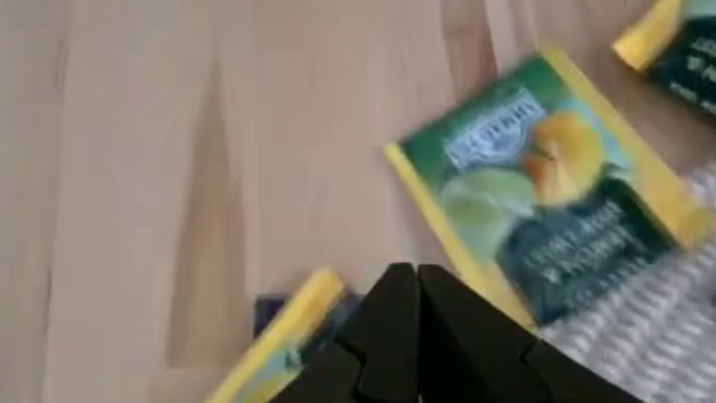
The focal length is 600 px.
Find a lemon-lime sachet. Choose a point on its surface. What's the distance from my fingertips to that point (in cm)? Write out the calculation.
Where the fingertips would meet: pixel (424, 286), depth ≈ 10.9 cm
Lemon-lime sachet: pixel (550, 198), depth ≈ 17.6 cm
Ahead = object depth - fingertip depth = 17.6 - 10.9 = 6.7 cm
Right of the fingertips ≈ 4.4 cm
Down from the fingertips ≈ -1.4 cm
Straight-line distance = √(ahead² + right² + down²) = √(6.7² + 4.4² + (-1.4)²) = 8.1 cm
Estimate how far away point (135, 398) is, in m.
0.20
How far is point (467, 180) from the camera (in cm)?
18.6
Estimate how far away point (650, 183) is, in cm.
17.0
